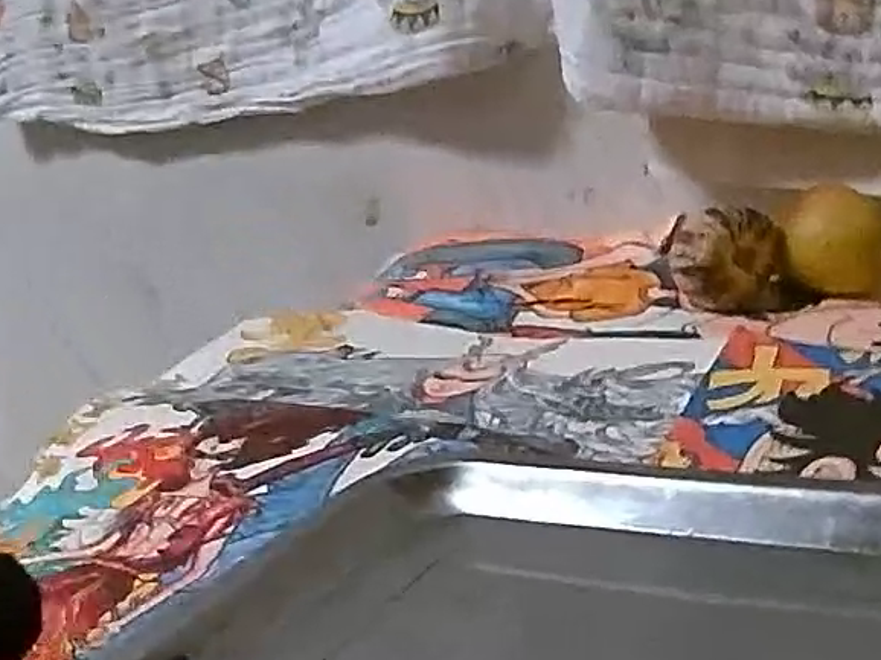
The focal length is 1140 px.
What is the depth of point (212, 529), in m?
0.39
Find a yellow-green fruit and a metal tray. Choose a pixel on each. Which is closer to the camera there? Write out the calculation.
Yellow-green fruit: pixel (836, 227), depth ≈ 53.4 cm
Metal tray: pixel (752, 647), depth ≈ 28.5 cm
Comparison: 28.5 < 53.4
Answer: metal tray
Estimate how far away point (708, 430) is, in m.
0.41
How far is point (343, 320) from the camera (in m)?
0.56
